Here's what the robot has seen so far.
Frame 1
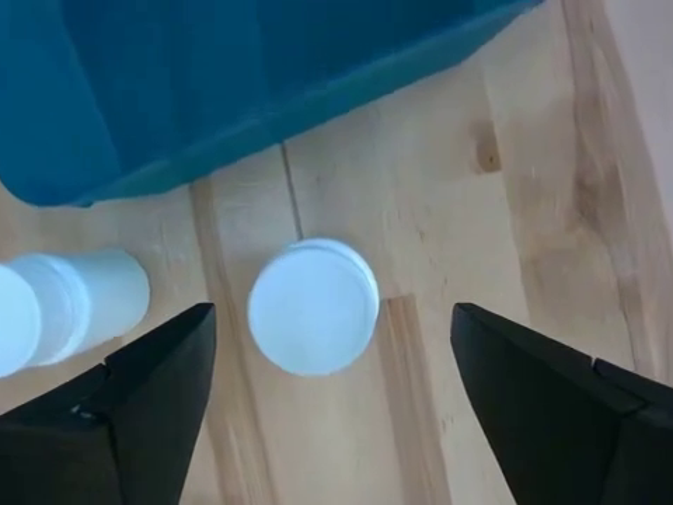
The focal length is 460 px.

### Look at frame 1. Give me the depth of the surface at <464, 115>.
about 19.2 centimetres

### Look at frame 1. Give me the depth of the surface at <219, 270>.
about 19.8 centimetres

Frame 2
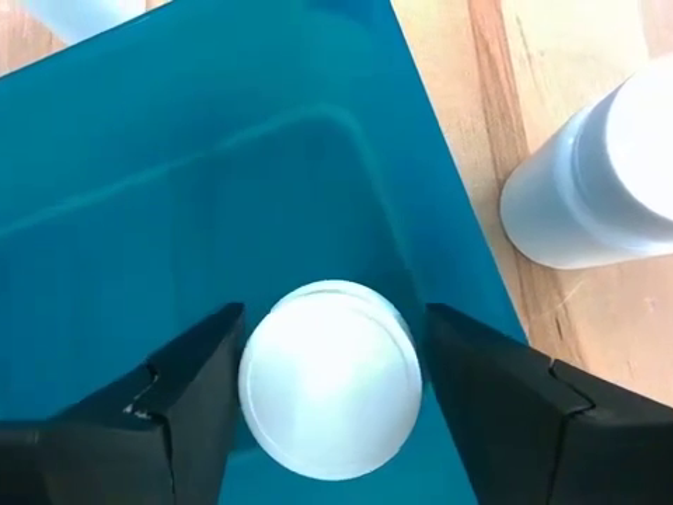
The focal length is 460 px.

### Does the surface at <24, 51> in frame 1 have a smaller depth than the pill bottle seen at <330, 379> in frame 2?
no

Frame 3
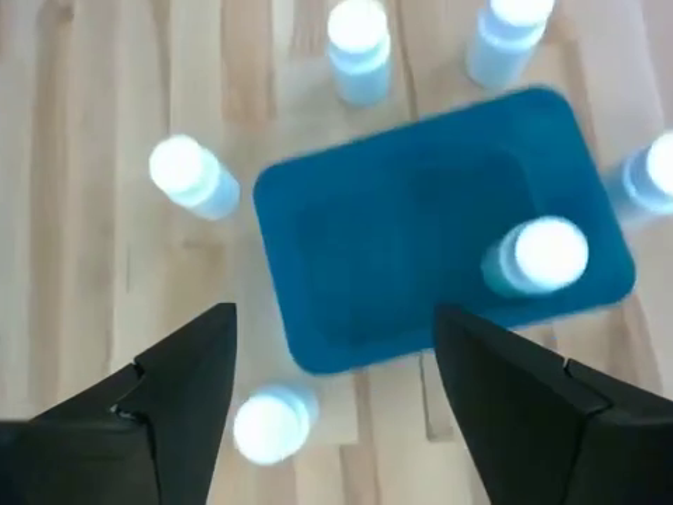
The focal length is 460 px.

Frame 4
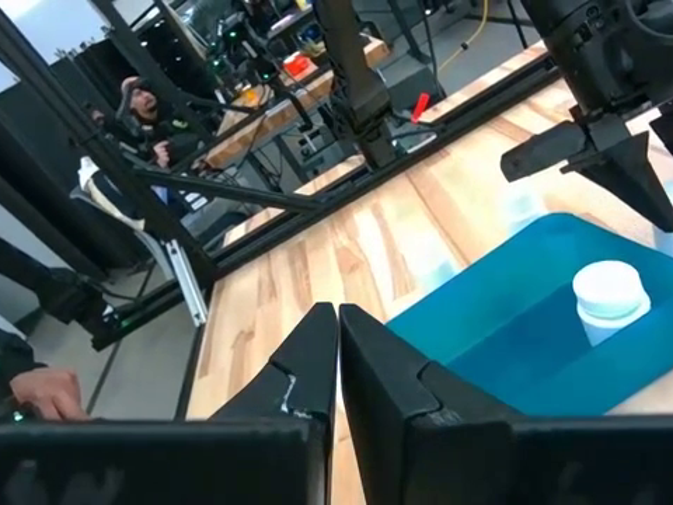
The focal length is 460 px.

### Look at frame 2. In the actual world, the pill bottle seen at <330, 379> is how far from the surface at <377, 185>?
about 9.1 centimetres

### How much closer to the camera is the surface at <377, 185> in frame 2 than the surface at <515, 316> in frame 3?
9.1 centimetres

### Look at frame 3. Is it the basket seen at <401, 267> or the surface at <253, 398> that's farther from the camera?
the basket seen at <401, 267>

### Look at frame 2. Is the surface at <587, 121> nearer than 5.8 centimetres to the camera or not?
no

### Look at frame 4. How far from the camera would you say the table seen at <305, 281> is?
about 64.2 centimetres

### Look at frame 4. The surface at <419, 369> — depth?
about 7.3 centimetres

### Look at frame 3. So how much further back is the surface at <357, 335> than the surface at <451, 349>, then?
about 21.8 centimetres

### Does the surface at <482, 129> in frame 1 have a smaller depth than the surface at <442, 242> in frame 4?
yes

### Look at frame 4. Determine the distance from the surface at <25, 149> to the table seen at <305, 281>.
about 340.7 centimetres

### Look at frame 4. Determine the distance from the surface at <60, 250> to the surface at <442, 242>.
about 370.2 centimetres

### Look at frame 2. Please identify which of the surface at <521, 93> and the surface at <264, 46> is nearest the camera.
the surface at <264, 46>

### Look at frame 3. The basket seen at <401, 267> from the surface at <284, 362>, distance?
about 10.6 centimetres

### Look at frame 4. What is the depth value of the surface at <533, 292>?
about 40.3 centimetres

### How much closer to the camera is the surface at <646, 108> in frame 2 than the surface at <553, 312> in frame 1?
10.2 centimetres

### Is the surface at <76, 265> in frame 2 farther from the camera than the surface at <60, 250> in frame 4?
no

